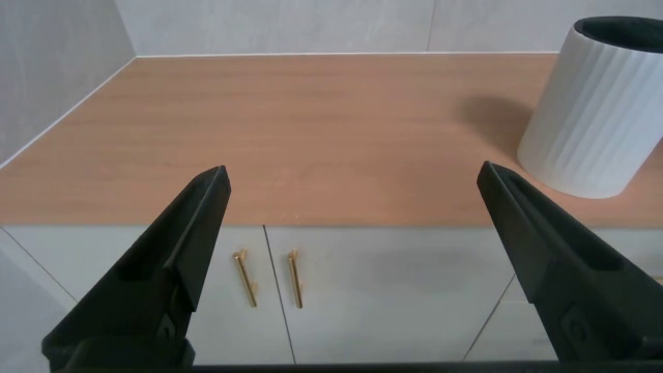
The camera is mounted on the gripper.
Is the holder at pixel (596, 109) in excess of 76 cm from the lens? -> No.
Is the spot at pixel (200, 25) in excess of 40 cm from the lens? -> Yes.
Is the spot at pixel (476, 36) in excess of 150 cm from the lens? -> No.
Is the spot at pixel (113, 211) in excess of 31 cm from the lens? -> Yes.
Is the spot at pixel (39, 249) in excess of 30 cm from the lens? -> Yes.
